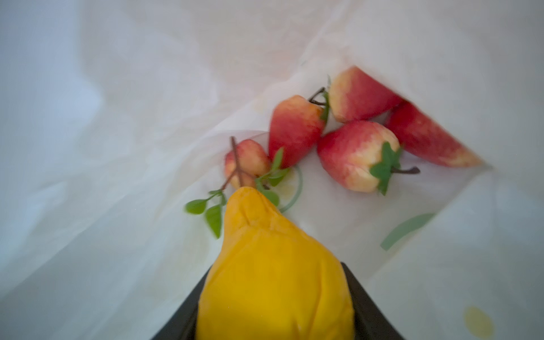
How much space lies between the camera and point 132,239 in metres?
0.283

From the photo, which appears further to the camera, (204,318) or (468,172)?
(468,172)

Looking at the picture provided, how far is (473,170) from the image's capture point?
147mm

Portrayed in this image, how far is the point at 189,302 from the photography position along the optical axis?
2.80 inches

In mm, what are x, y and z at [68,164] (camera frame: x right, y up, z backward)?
(-337, 5, -311)

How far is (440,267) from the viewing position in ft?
0.437

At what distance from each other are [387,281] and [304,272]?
11.1 cm

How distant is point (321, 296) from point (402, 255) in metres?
0.112

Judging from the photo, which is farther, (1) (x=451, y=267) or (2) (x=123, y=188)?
(2) (x=123, y=188)

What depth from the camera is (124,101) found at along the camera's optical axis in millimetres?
315

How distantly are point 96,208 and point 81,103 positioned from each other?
0.159 meters

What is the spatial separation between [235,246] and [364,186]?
11.8 cm

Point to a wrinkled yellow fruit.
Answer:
[274, 279]

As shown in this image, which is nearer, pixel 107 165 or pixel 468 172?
pixel 468 172

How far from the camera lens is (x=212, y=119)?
0.325 m

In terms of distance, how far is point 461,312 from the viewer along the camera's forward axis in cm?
12.2

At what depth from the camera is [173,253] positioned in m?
0.235

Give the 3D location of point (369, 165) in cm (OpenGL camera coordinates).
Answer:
(7.4, 0.2, -14.8)
